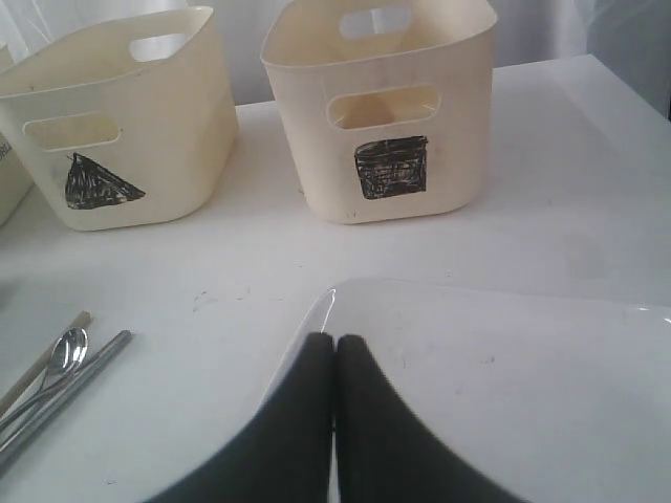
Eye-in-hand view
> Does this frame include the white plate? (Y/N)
Y
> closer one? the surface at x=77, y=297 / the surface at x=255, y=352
the surface at x=255, y=352
